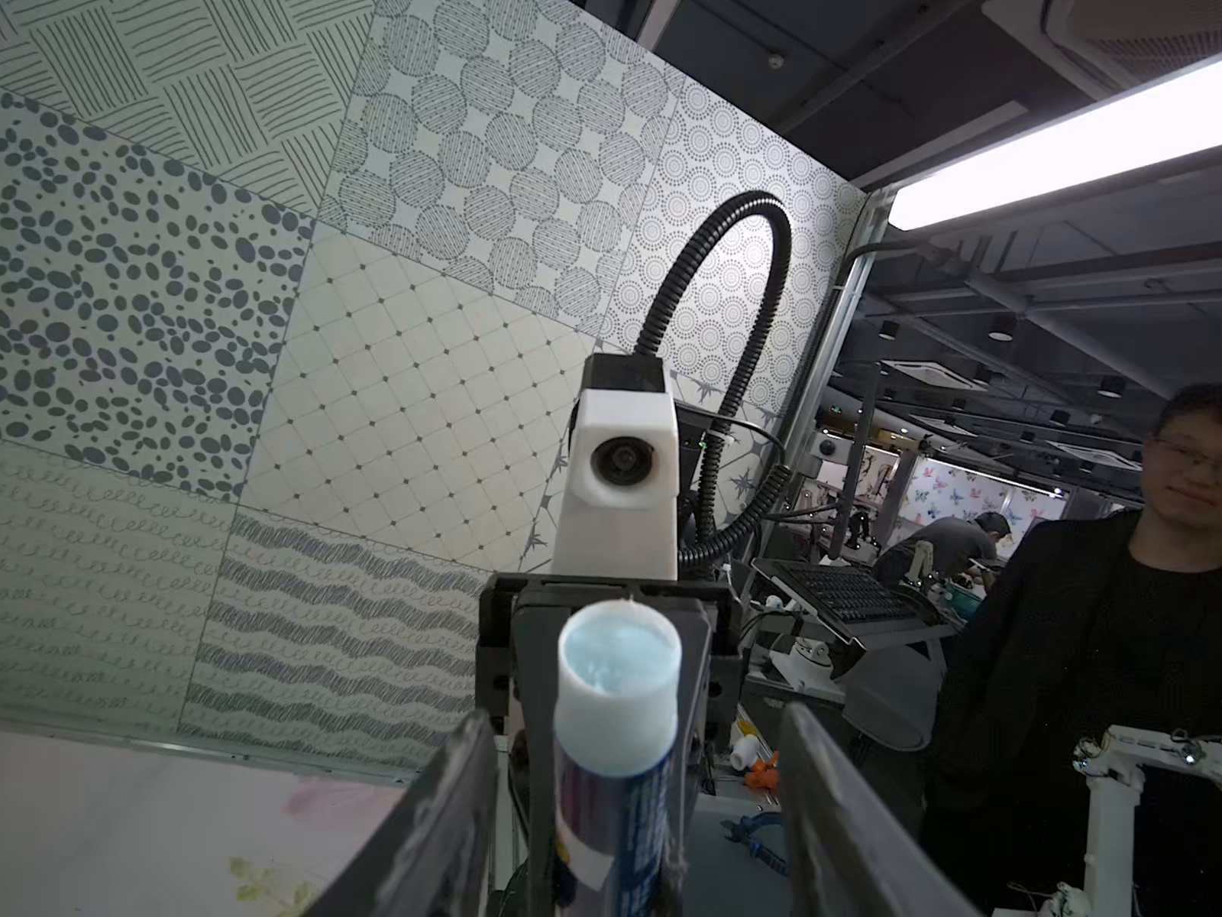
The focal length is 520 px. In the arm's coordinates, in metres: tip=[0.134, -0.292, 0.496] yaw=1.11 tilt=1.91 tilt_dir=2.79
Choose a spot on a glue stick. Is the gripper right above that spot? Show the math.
Glue stick: at (618, 638)
Going straight down, the gripper lands at: (636, 737)
Error right in the image ≈ -0.008 m
Error up in the image ≈ 0.009 m
Image right, in the arm's axes = (cos(yaw), sin(yaw)) = (cos(1.11), sin(1.11)) = (0.445, 0.896)
Image up, in the arm's axes = (-sin(yaw), cos(yaw)) = (-0.896, 0.445)
Move = error right × image right + error up × image up = -0.008 × (0.445, 0.896) + 0.009 × (-0.896, 0.445) = (-0.012, -0.003) m
Goal = tip + move = (0.134, -0.292) + (-0.012, -0.003) = (0.122, -0.295) m
Length of the move = √((-0.012)² + (-0.003)²) = 0.012 m
Lined up (within 0.02 m)? 0.012 < 0.02, so yes
